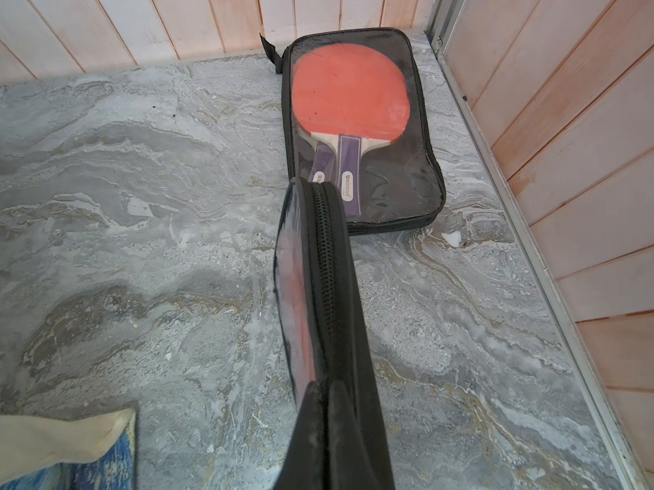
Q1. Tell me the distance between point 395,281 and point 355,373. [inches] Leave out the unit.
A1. 8.0

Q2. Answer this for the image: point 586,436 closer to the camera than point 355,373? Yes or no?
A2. No

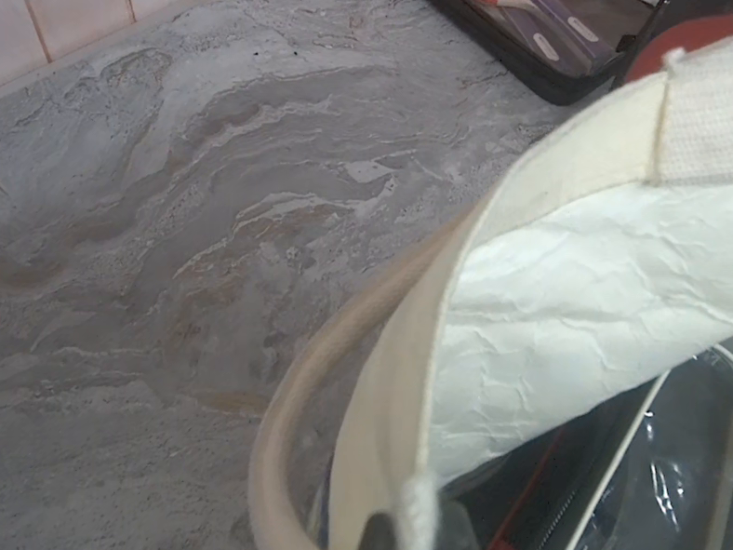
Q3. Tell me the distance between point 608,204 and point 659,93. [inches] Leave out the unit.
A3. 1.1

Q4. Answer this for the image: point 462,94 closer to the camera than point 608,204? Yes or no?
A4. No

